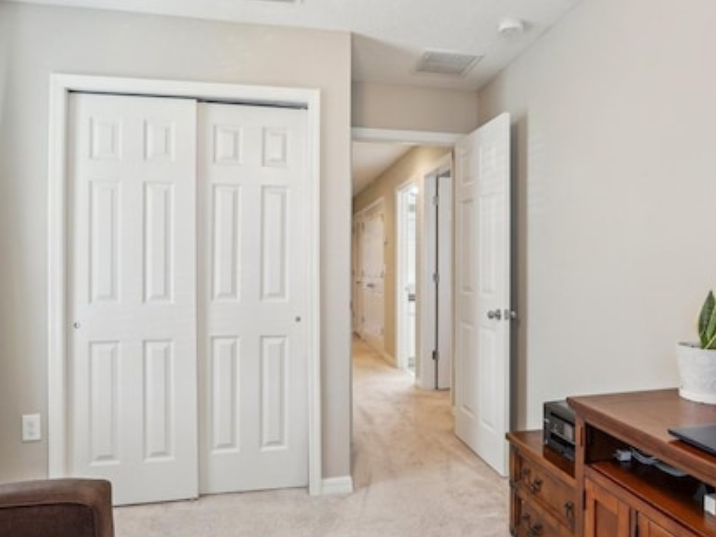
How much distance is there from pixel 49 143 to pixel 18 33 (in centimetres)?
53

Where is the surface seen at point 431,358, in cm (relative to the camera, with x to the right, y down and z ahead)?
(72, 86, 496)

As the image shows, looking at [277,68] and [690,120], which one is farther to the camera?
[277,68]

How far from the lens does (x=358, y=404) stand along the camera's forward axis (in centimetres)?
446

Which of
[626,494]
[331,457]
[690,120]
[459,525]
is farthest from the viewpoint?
[331,457]

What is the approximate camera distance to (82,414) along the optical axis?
102 inches

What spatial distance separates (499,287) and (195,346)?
163 centimetres

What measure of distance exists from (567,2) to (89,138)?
2.33m

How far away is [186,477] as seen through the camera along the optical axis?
2.64 metres

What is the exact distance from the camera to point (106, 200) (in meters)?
2.59

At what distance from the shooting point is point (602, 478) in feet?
4.60

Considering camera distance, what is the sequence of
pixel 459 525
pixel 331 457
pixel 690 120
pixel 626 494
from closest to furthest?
pixel 626 494, pixel 690 120, pixel 459 525, pixel 331 457

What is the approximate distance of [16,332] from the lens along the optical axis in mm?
2531

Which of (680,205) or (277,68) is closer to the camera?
(680,205)

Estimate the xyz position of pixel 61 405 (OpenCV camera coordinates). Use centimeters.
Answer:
(-139, 65, 254)

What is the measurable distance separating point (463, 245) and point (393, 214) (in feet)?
9.02

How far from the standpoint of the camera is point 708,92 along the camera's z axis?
1.65 metres

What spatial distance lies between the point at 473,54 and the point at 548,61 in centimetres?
47

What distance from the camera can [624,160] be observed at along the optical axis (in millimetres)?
2060

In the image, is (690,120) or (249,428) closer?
(690,120)

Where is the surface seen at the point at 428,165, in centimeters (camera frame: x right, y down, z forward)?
(67, -96, 487)

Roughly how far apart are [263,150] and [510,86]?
1.51m

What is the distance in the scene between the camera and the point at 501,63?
10.1 ft
